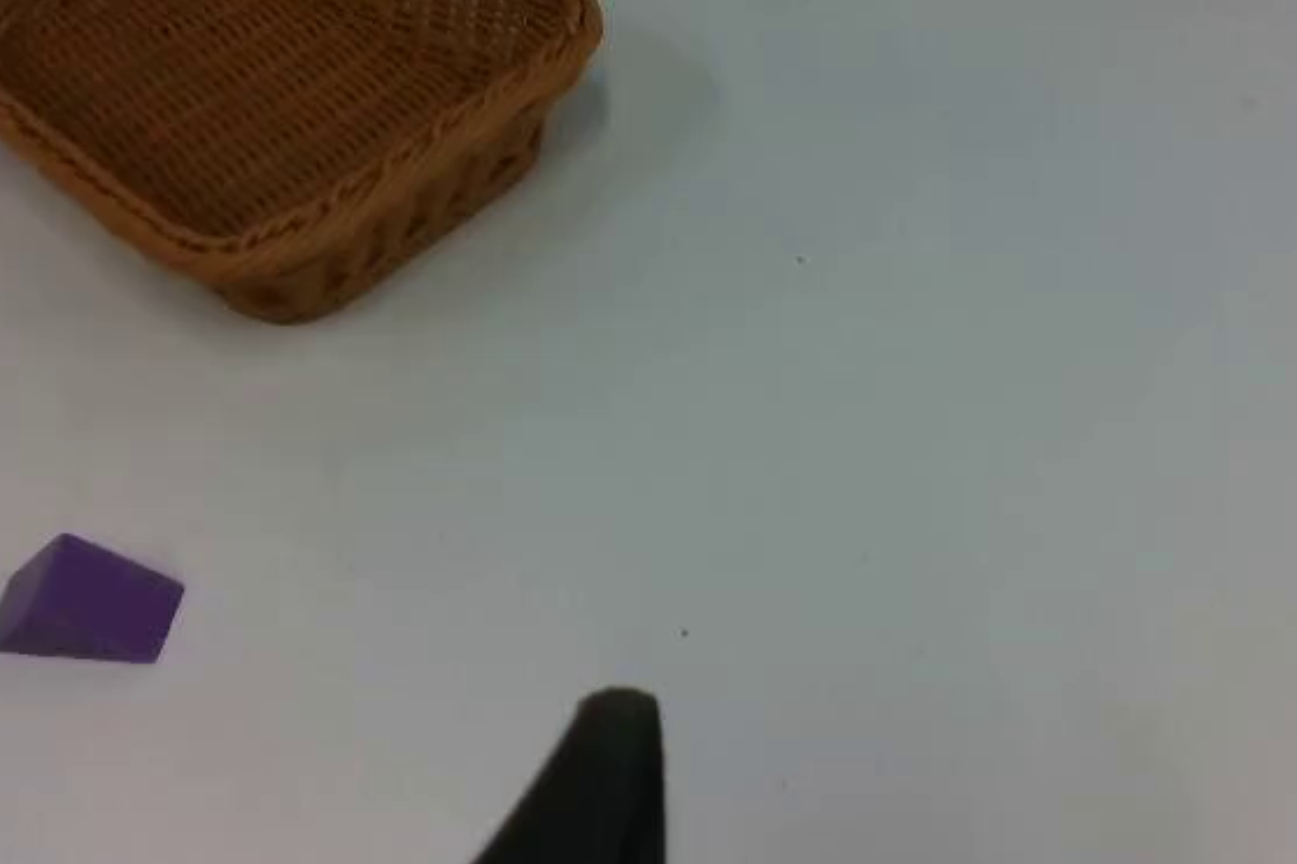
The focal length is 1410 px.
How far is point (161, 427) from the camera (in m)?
0.500
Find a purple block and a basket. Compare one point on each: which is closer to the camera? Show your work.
Purple block: at (87, 604), depth ~ 42.5 cm
Basket: at (273, 61), depth ~ 62.2 cm
Depths: 42.5 < 62.2
Closer to the camera: purple block
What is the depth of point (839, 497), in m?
0.467
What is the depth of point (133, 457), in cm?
49.1
